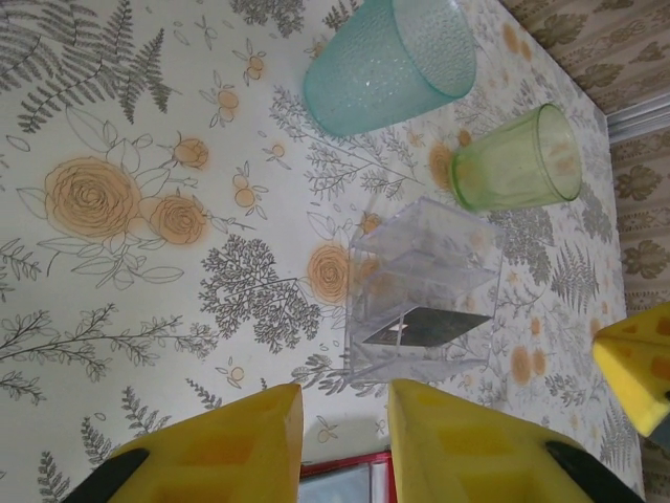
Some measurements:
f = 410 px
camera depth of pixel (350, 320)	11in
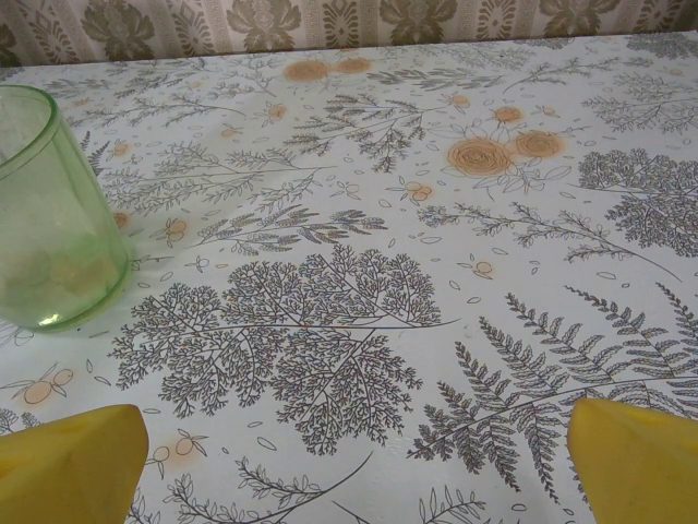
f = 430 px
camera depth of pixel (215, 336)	8in
